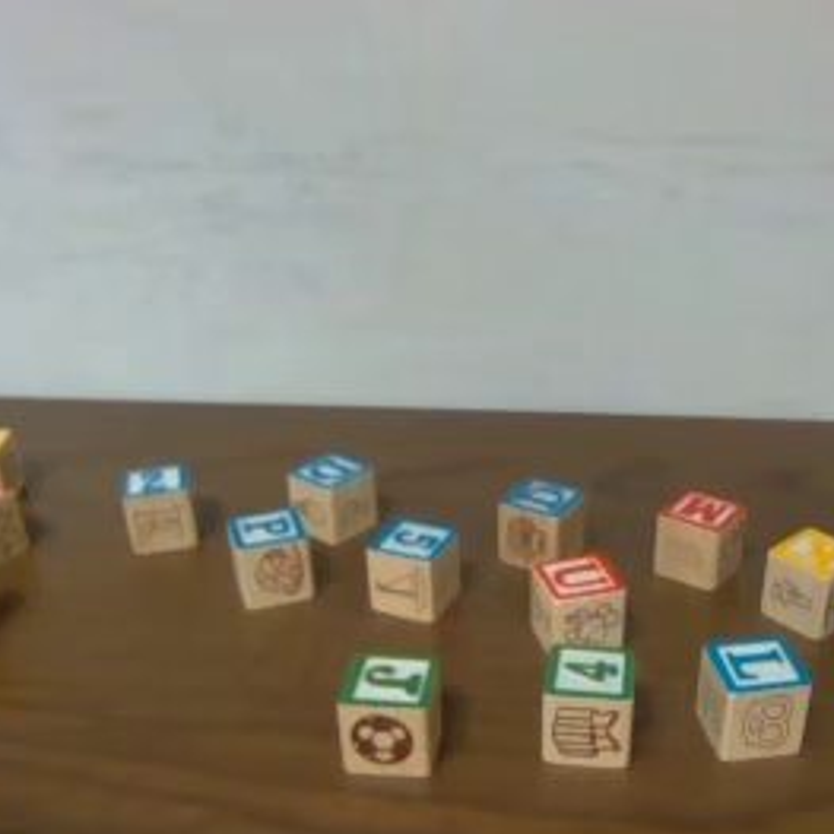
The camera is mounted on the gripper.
Operator: If the camera photo were rotated 360 degrees, which side of the block at (756, 686) would the cube at (417, 553) appear on: right or left?
Robot: Left
Operator: With zero at the image's left edge, would a horizontal ruler reading at the cube at (417, 553) exceed one at the block at (756, 686)?
Robot: No
